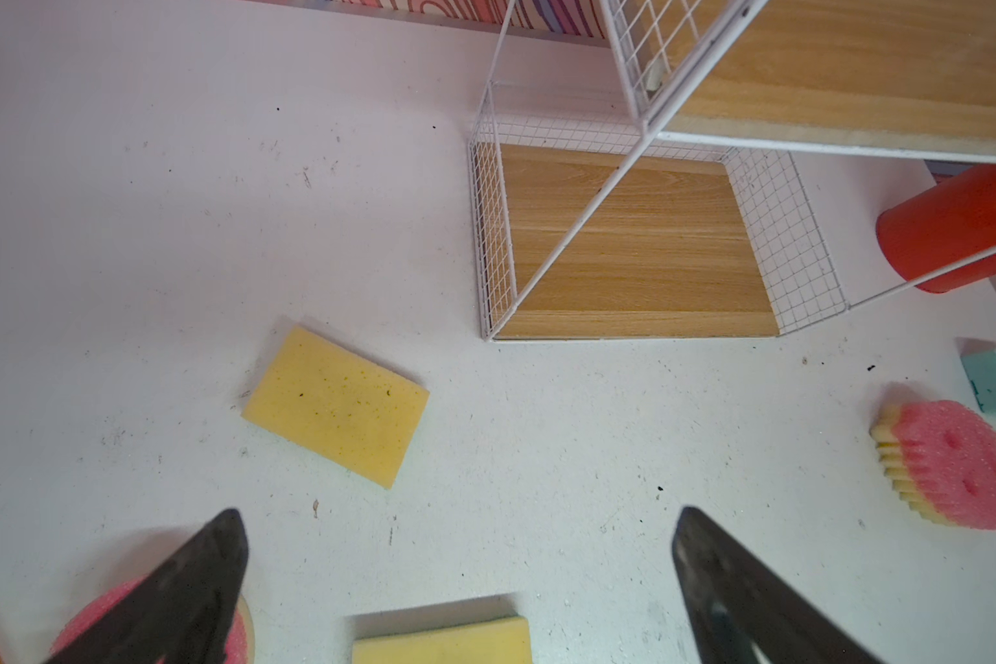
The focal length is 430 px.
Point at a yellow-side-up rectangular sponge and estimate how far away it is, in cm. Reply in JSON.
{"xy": [339, 404], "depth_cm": 31.2}
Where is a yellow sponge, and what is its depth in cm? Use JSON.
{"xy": [482, 653], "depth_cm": 27.4}
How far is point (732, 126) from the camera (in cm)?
16.2
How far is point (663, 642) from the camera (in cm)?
31.3
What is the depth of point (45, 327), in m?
0.314
